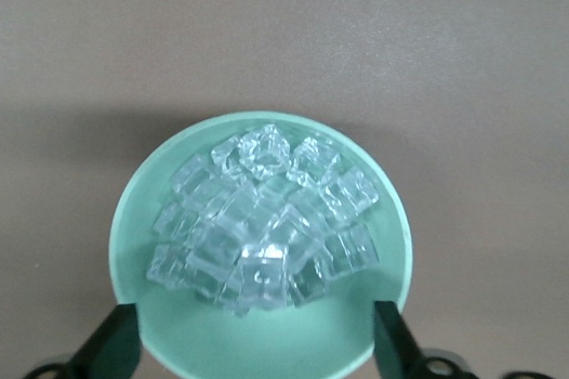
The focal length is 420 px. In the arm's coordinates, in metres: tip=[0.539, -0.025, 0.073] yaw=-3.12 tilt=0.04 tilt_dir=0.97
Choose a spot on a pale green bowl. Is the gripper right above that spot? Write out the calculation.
Pale green bowl: at (261, 352)
Going straight down, the gripper lands at: (264, 261)
Gap right in the image ≈ -0.002 m
Gap up in the image ≈ -0.043 m
Image right, in the arm's axes = (cos(yaw), sin(yaw)) = (cos(-3.12), sin(-3.12)) = (-1.000, -0.022)
Image up, in the arm's axes = (-sin(yaw), cos(yaw)) = (0.022, -1.000)
Move = gap right * image right + gap up * image up = -0.002 * (-1.000, -0.022) + (-0.043) * (0.022, -1.000) = (0.001, 0.043) m
New position = tip + move = (0.539, -0.025) + (0.001, 0.043) = (0.540, 0.018) m
Length of the move = sqrt(0.001^2 + 0.043^2) = 0.043 m
Lined up (within 0.02 m)? 0.043 >= 0.02, so no
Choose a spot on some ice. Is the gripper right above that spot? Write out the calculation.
Ice: at (261, 229)
Going straight down, the gripper lands at: (264, 261)
Gap right in the image ≈ -0.002 m
Gap up in the image ≈ 0.018 m
Image right, in the arm's axes = (cos(yaw), sin(yaw)) = (cos(-3.12), sin(-3.12)) = (-1.000, -0.022)
Image up, in the arm's axes = (-sin(yaw), cos(yaw)) = (0.022, -1.000)
Move = gap right * image right + gap up * image up = -0.002 * (-1.000, -0.022) + 0.018 * (0.022, -1.000) = (0.002, -0.018) m
New position = tip + move = (0.539, -0.025) + (0.002, -0.018) = (0.541, -0.043) m
Length of the move = sqrt(0.002^2 + (-0.018)^2) = 0.018 m
Lined up (within 0.02 m)? 0.018 < 0.02, so yes
